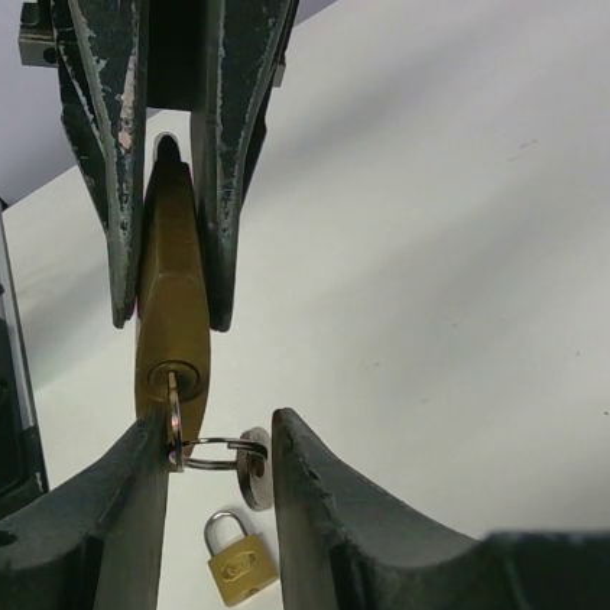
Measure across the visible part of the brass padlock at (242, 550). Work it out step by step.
Real size ≈ 3.6 cm
Endpoints: (210, 566), (261, 542)
Apparent size = √((261 − 210)² + (566 − 542)²) = 56 px
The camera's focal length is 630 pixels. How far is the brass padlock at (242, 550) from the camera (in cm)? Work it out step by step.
Distance = focal length × real size / apparent size = 630 × 3.6 / 56 = 40.5 cm
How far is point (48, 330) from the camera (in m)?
0.595
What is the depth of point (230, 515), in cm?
41.8
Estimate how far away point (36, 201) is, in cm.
72.1
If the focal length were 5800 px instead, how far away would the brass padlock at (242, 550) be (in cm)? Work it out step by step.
Distance = focal length × real size / apparent size = 5800 × 3.6 / 56 = 372.9 cm
